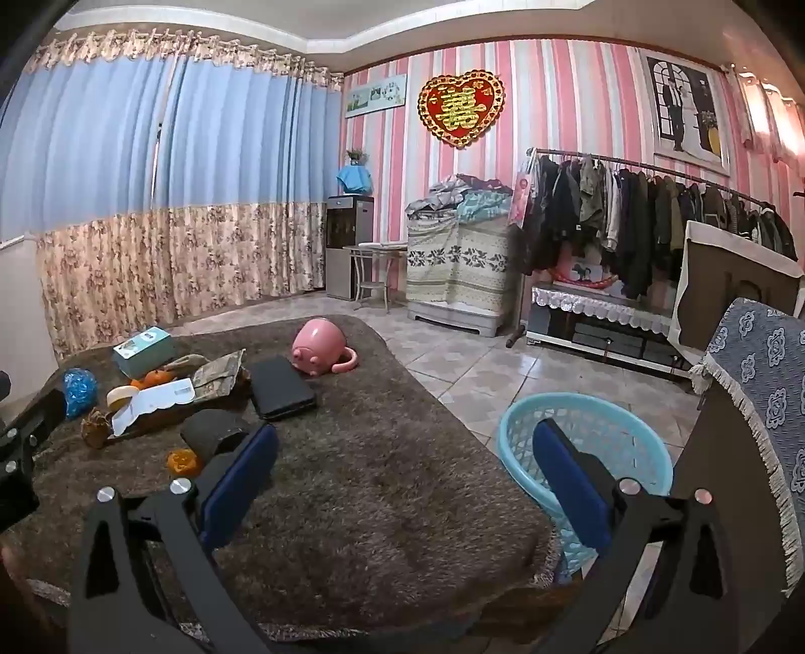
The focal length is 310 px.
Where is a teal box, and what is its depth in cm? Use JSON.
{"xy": [146, 350], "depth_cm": 40.1}
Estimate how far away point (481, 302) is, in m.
2.094
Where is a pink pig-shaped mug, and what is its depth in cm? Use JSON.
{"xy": [320, 348], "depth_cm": 45.4}
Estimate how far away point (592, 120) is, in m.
1.638
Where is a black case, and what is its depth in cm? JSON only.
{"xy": [280, 394], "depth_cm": 38.3}
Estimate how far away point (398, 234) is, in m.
2.869
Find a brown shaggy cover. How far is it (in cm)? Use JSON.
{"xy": [387, 518], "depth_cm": 23.4}
